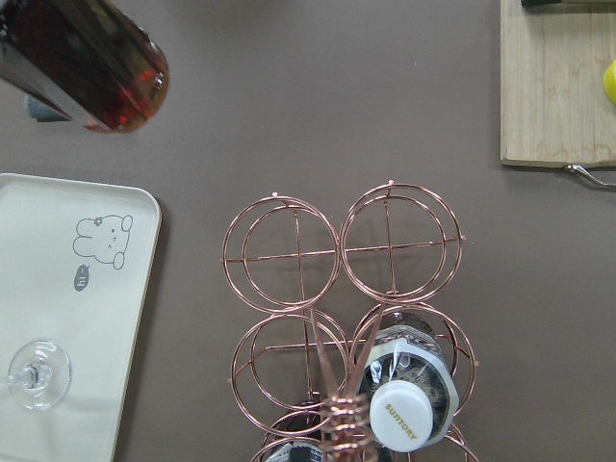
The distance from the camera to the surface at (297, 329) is 17.6 inches.
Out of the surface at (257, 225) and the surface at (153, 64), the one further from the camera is the surface at (257, 225).
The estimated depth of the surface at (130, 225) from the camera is 19.1 inches.
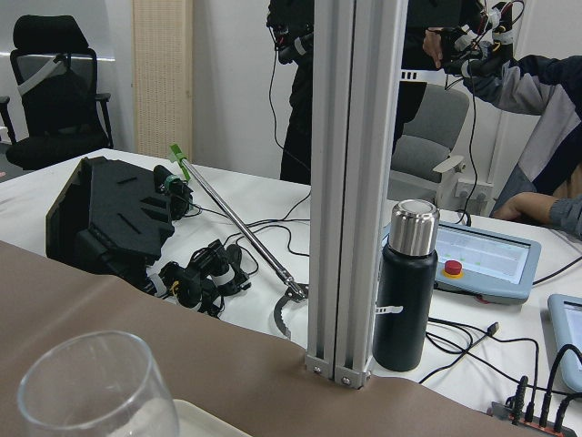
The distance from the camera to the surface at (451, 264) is 29.6 inches.
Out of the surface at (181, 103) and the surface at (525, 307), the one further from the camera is the surface at (181, 103).
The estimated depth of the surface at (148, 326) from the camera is 20.9 inches.
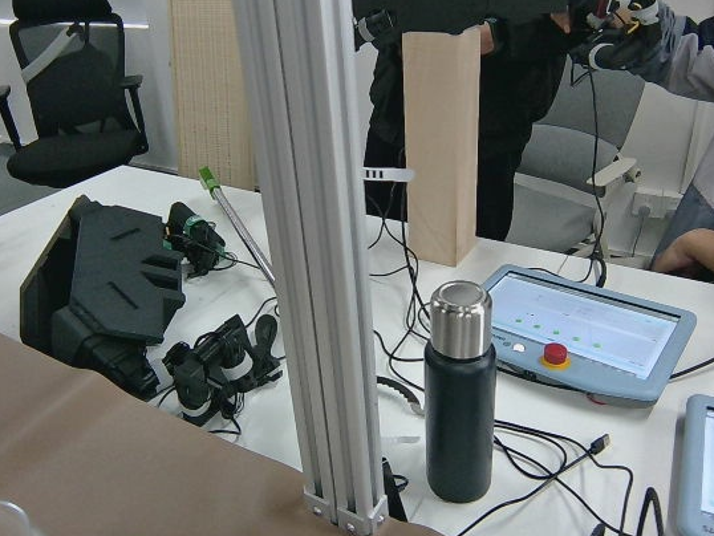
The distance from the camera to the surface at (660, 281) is 39.2 inches.
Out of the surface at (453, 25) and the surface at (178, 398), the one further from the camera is the surface at (453, 25).
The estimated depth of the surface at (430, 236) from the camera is 42.5 inches.
